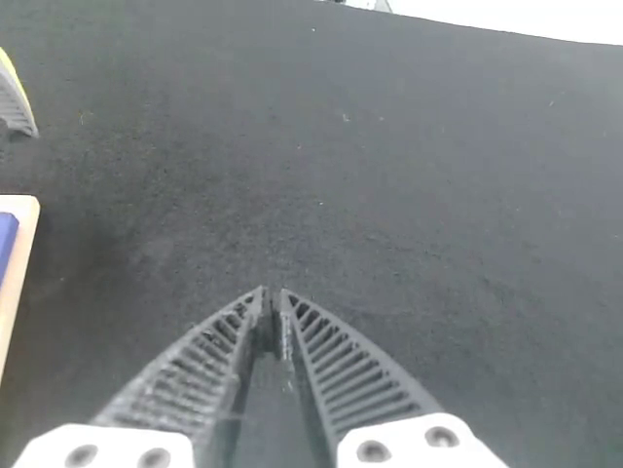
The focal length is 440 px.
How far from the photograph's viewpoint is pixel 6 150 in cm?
23.2

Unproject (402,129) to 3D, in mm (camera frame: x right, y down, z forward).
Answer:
(55, -71, 297)

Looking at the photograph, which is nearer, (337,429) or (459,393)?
(337,429)

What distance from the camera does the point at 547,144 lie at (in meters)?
0.313

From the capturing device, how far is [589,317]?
0.231 meters

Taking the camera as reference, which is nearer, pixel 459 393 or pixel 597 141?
pixel 459 393

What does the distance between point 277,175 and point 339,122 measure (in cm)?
6.6

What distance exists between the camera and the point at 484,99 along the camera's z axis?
13.14 inches

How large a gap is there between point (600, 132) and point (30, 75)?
0.396 meters

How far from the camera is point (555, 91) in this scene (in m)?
0.359

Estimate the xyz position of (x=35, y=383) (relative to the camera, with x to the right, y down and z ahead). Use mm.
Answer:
(-109, 57, 167)

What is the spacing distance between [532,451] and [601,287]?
0.357 feet

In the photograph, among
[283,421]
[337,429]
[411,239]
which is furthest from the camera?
[411,239]

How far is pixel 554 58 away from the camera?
39.2 cm

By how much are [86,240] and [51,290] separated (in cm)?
2.8

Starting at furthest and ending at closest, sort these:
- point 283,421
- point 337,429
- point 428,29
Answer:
point 428,29
point 283,421
point 337,429

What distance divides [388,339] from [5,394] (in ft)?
0.510

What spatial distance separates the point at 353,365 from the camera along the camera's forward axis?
0.102 meters

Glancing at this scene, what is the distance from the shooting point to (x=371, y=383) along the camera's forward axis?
0.096 m

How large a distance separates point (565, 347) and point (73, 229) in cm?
24.5

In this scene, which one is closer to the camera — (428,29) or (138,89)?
(138,89)

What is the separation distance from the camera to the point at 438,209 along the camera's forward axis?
0.849 feet

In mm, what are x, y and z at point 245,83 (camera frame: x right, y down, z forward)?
(-51, -103, 300)
